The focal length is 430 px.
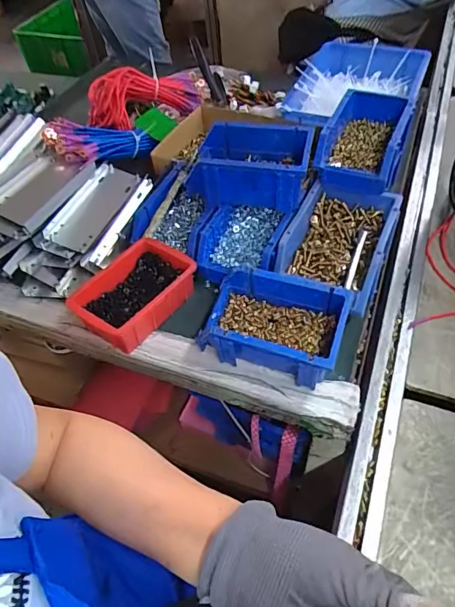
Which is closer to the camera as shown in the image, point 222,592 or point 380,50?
point 222,592

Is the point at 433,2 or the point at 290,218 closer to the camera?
the point at 290,218

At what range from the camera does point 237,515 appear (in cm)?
27.9

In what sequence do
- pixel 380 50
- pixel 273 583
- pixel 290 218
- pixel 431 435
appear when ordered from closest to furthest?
pixel 273 583
pixel 431 435
pixel 290 218
pixel 380 50

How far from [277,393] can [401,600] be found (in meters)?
0.287

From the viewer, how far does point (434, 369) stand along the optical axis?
533 mm

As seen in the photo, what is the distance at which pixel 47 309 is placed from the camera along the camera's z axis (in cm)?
59.7

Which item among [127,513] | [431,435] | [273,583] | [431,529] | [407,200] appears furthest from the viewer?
[407,200]

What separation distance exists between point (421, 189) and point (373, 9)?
0.722m

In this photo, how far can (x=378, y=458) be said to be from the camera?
0.474m

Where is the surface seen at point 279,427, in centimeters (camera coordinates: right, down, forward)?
(7.8, 18.4, 64.4)

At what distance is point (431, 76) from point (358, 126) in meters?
0.461

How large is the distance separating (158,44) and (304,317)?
1.483 metres

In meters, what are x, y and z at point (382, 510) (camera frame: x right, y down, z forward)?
(0.159, 0.212, 0.443)

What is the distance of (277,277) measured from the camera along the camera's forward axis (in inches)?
20.18

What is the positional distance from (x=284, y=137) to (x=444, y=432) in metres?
0.420

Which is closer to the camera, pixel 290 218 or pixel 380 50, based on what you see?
pixel 290 218

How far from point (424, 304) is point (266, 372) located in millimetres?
248

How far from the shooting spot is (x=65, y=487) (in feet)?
1.085

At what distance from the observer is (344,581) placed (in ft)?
0.756

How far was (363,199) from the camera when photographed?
23.43 inches

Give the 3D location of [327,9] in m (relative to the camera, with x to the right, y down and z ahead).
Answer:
(0.266, -0.785, 1.155)

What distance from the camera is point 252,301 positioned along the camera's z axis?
0.548 metres
